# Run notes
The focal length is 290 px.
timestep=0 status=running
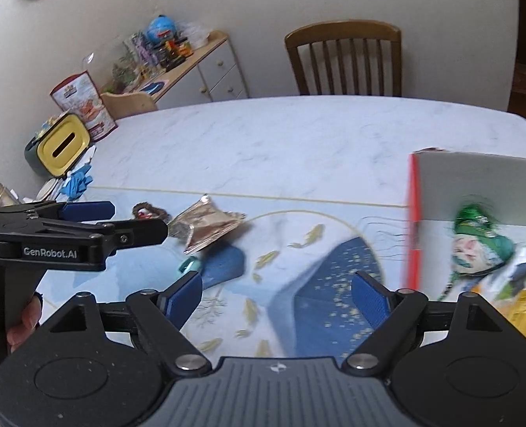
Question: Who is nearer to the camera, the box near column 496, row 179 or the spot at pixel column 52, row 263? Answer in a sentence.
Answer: The spot at pixel column 52, row 263 is nearer the lens.

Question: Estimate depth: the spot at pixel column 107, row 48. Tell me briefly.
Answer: Roughly 88.4 centimeters from the viewpoint.

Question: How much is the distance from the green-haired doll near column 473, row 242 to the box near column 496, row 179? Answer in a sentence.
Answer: My estimate is 7.9 centimeters.

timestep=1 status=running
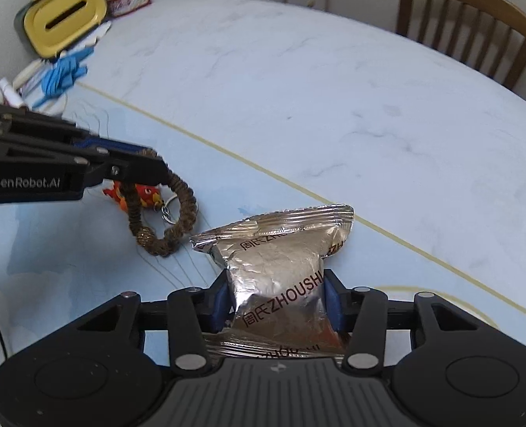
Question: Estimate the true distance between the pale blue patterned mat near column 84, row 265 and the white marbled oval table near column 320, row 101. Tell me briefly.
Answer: Estimated: 26.9 centimeters.

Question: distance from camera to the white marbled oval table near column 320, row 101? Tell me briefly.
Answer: Estimated at 27.6 centimeters.

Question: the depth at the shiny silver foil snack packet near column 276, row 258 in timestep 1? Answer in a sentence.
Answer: The shiny silver foil snack packet near column 276, row 258 in timestep 1 sits about 13.4 centimeters away.

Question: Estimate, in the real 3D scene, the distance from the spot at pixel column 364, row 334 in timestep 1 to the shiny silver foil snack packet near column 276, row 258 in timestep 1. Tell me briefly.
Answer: Around 7.0 centimeters.

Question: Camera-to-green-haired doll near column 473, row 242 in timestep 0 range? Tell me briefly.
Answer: Roughly 25.5 centimeters from the viewpoint.

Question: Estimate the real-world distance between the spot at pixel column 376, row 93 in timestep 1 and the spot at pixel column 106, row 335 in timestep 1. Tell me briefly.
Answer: ~31.2 centimeters

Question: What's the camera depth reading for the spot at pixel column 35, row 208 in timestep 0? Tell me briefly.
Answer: Looks like 19.8 centimeters.

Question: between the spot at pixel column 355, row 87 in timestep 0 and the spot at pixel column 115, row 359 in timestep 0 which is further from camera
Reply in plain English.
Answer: Looks like the spot at pixel column 355, row 87 in timestep 0.

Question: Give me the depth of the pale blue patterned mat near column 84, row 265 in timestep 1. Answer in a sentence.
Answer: The depth is 21.4 centimeters.

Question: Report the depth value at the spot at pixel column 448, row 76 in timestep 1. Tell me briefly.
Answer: Estimated at 28.8 centimeters.

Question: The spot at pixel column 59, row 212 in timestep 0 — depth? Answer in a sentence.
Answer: It's about 21.7 centimeters away.

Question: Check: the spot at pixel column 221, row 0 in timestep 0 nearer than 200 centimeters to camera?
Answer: yes

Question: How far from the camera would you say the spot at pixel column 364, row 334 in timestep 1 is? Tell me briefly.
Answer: Somewhere near 6.8 centimeters.

